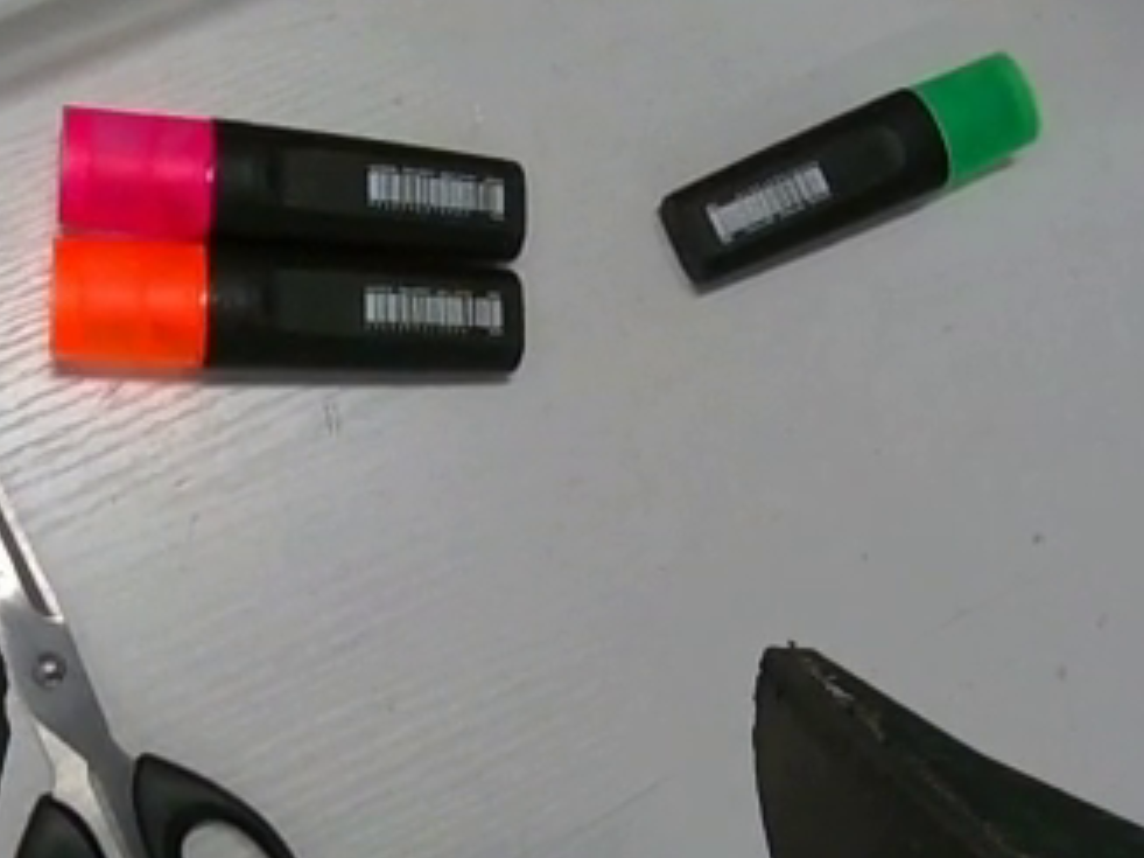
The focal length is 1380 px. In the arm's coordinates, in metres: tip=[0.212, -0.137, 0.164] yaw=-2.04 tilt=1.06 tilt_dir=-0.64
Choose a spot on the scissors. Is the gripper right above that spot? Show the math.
Scissors: at (82, 789)
Spot straight below the gripper: (200, 701)
Gap right in the image ≈ -0.024 m
Gap up in the image ≈ -0.019 m
Image right, in the arm's axes = (cos(yaw), sin(yaw)) = (cos(-2.04), sin(-2.04)) = (-0.452, -0.892)
Image up, in the arm's axes = (-sin(yaw), cos(yaw)) = (0.892, -0.452)
Move = gap right × image right + gap up × image up = -0.024 × (-0.452, -0.892) + (-0.019) × (0.892, -0.452) = (-0.006, 0.030) m
Goal = tip + move = (0.212, -0.137) + (-0.006, 0.030) = (0.206, -0.107) m
Length of the move = √((-0.006)² + 0.030²) = 0.031 m
Lined up (within 0.02 m)? 0.031 ≥ 0.02, so no
